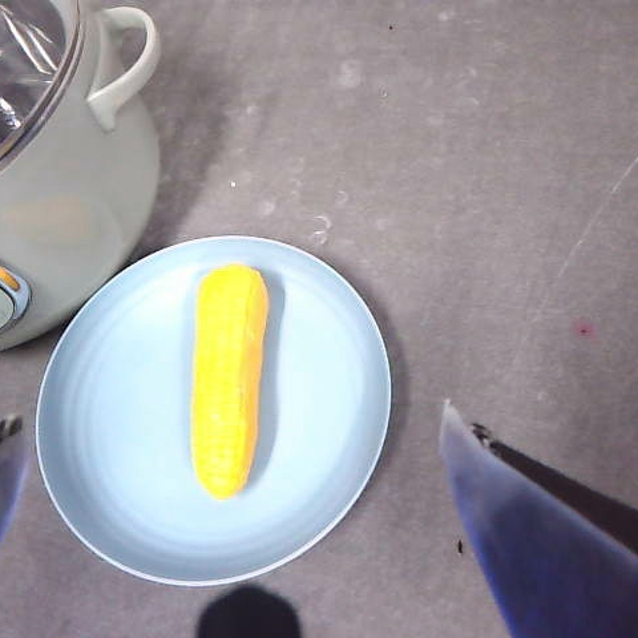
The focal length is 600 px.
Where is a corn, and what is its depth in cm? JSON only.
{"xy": [229, 379], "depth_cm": 31.1}
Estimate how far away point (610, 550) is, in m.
0.07
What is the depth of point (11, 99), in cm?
44.5
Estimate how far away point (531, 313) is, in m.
0.33
